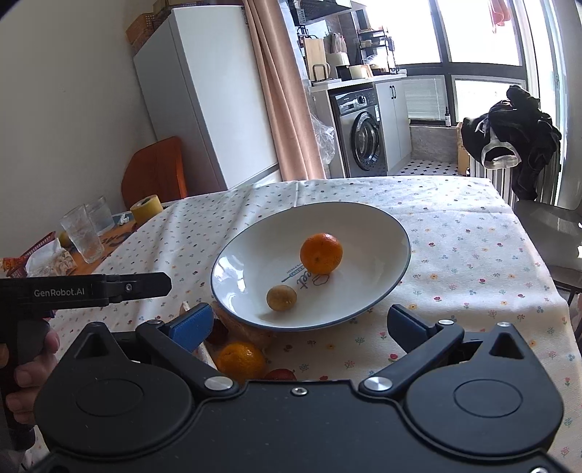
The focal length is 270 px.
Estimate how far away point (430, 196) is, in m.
0.39
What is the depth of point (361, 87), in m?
1.72
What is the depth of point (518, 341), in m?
0.06
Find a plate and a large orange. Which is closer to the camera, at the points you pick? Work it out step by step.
Plate: at (261, 258), depth ≈ 33.1 cm
Large orange: at (322, 251), depth ≈ 27.7 cm
Comparison: 27.7 < 33.1
Closer: large orange
